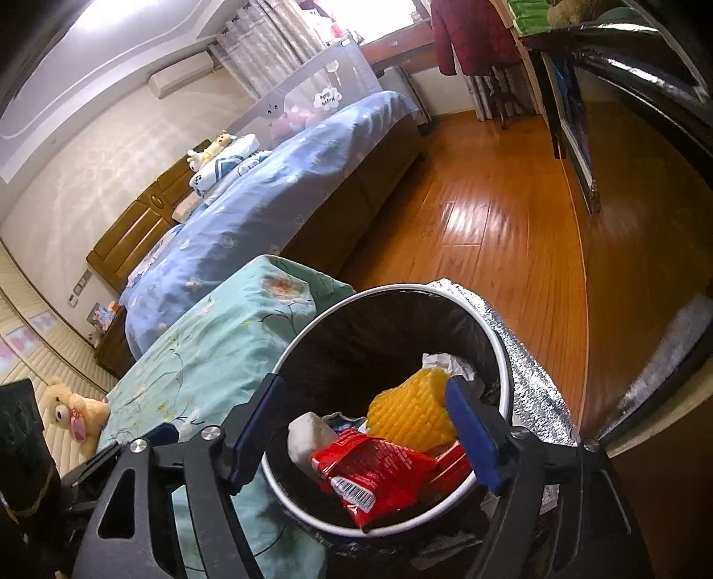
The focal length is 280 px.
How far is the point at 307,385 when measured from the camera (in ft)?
0.867

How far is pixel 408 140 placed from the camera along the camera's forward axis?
136.3cm

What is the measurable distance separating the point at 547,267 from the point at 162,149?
10.357 feet

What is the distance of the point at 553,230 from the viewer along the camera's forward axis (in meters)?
0.746

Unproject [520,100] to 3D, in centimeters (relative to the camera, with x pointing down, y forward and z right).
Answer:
(-152.9, 135.7, 117.6)

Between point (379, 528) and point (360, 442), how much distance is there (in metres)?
0.058

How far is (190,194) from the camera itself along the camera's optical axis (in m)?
2.115

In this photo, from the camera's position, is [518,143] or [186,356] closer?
[186,356]

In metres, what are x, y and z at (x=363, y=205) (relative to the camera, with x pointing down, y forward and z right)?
(-0.435, 1.126, 0.008)

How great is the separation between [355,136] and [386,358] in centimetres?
106.2

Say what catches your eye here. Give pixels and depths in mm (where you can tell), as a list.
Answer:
- white block (308, 439): 207 mm
- yellow foam net (412, 412)
- silver foil sheet (530, 356): 384 mm
- red wrapper (379, 472): 149 mm

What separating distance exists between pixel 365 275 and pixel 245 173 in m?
1.189

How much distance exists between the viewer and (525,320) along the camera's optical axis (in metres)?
0.627

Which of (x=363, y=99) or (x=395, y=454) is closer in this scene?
(x=395, y=454)

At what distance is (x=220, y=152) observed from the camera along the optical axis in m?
1.511

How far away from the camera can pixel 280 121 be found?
1.806m

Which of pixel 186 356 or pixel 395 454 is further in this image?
pixel 186 356

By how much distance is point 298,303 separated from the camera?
1.220 ft
